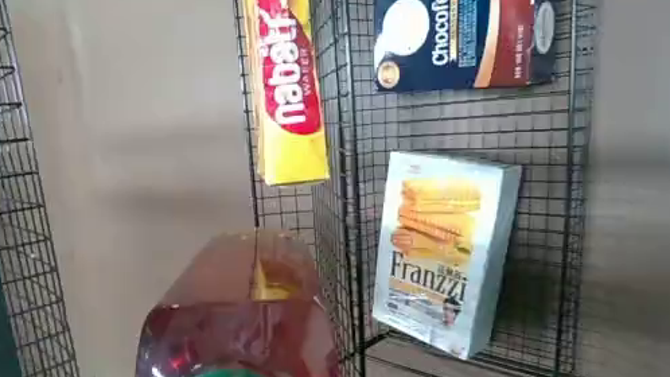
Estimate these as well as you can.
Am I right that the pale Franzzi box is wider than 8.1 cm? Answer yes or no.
yes
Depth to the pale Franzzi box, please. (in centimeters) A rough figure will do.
41 cm
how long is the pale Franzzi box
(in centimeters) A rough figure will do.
16 cm
